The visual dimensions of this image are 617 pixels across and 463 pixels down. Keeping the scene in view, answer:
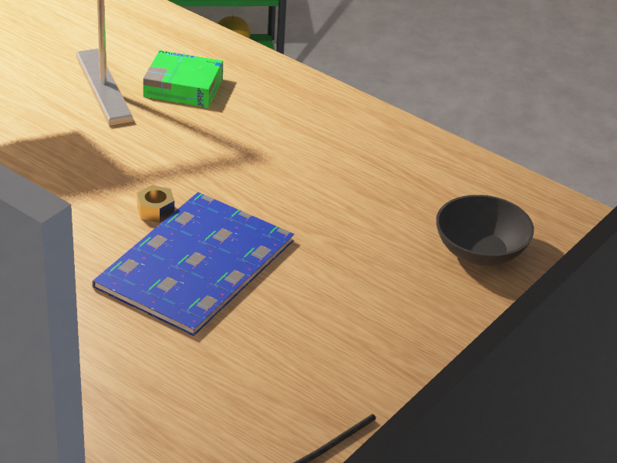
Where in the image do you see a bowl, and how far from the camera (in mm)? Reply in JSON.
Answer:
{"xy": [483, 229], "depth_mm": 1697}

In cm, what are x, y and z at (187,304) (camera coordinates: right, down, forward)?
(-12.5, 7.5, 156.4)

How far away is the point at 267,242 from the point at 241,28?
6.346ft

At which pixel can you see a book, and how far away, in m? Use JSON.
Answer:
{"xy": [193, 262], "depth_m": 1.617}

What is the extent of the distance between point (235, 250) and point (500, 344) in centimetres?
39.8

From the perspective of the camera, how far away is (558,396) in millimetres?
1551

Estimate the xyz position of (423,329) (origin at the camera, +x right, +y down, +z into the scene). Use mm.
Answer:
(119, 102, 1568)

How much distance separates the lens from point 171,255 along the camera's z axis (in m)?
1.624

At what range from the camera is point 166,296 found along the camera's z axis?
1.572 meters

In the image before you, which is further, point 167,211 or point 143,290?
point 167,211

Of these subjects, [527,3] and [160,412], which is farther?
[527,3]

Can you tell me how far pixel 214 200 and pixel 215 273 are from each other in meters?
0.128

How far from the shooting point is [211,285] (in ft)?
5.214

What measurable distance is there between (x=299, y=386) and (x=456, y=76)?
2.158 metres

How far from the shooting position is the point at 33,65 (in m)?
1.920

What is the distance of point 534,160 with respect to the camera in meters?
3.307

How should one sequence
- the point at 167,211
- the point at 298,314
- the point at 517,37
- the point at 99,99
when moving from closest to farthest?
the point at 298,314 → the point at 167,211 → the point at 99,99 → the point at 517,37

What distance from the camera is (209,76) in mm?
1870

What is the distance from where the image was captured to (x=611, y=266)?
150.5 centimetres
